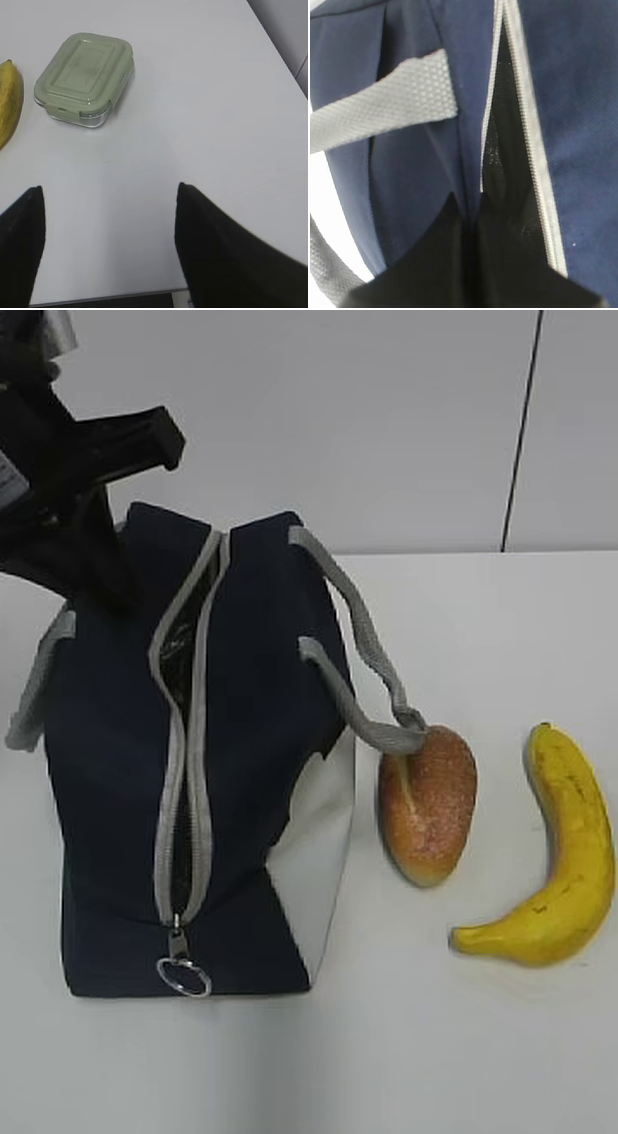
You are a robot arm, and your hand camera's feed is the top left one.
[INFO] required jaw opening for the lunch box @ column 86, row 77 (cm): 10.9
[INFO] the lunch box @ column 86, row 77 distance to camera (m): 0.398
